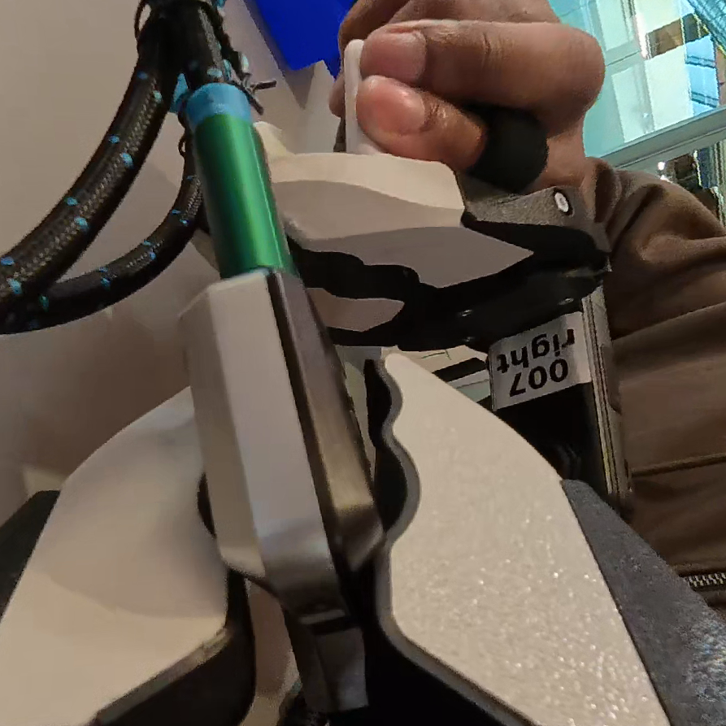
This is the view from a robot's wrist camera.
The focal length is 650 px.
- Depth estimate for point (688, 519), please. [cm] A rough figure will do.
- approximately 30 centimetres
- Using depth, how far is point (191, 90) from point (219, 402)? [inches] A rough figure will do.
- approximately 2 inches
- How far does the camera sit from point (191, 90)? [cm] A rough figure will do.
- approximately 10 centimetres
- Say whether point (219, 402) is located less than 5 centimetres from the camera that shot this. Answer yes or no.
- no
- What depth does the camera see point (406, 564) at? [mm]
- approximately 79 millimetres
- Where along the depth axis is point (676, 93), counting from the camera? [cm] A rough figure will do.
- approximately 442 centimetres
